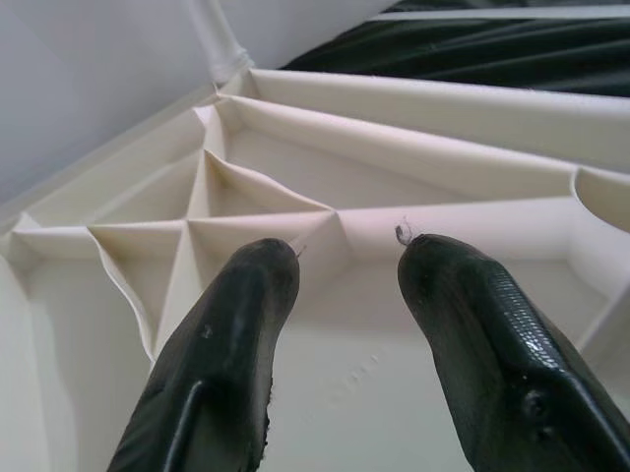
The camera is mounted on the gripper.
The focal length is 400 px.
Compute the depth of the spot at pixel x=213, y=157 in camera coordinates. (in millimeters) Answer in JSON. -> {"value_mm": 304}
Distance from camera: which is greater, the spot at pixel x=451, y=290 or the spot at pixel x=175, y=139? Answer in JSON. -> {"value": "spot at pixel x=175, y=139"}
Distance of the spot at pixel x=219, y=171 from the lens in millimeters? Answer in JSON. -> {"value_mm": 308}
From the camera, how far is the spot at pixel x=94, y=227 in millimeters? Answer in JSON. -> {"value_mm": 271}
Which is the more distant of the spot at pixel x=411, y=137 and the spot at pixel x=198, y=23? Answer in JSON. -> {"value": "spot at pixel x=198, y=23"}
